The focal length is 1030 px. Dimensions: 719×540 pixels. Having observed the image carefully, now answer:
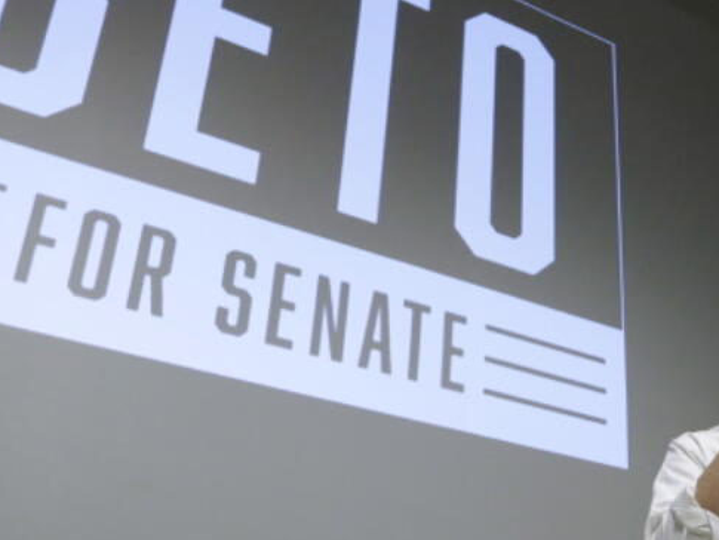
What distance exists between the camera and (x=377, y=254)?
2.91 meters

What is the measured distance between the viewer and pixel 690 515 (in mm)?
1239

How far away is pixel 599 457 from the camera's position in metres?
3.01

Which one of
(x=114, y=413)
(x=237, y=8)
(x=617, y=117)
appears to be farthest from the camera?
(x=617, y=117)

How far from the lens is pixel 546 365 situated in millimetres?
2997

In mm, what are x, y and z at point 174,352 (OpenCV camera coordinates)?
(-435, 196, 2573)

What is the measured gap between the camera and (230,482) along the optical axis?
8.39ft

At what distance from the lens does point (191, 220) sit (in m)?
2.70

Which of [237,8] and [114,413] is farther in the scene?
[237,8]

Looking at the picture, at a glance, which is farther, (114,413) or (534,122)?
(534,122)

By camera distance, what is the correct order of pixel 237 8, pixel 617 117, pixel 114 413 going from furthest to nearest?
pixel 617 117 → pixel 237 8 → pixel 114 413

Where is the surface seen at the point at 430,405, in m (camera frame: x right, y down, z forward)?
(0.20, 0.37, 2.79)

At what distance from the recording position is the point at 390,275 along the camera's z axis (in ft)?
9.46

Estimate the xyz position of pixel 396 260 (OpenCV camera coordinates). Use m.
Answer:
(0.11, -0.03, 2.93)

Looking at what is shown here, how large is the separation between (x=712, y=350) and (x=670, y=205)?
22.4 inches

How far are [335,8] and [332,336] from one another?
3.67 ft

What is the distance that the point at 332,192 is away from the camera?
9.71 feet

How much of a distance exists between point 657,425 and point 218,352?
1.44 metres

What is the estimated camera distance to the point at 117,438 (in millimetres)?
2484

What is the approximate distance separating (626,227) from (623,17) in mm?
989

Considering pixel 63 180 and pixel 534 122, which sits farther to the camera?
pixel 534 122

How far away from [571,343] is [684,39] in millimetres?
1732

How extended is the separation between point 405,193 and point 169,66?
0.75 metres
